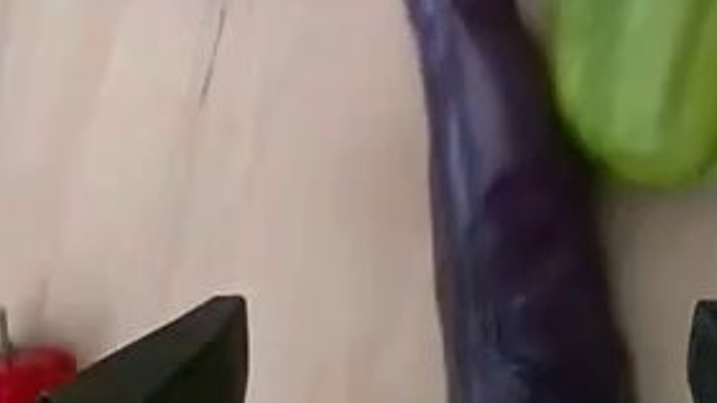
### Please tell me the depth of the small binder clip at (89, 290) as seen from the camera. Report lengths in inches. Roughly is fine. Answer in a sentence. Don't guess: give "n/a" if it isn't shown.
n/a

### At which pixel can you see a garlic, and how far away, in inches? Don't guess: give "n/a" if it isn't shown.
n/a

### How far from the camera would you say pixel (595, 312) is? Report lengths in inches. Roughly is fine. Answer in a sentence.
I'd estimate 7 inches.

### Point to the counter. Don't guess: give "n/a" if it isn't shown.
(184, 110)

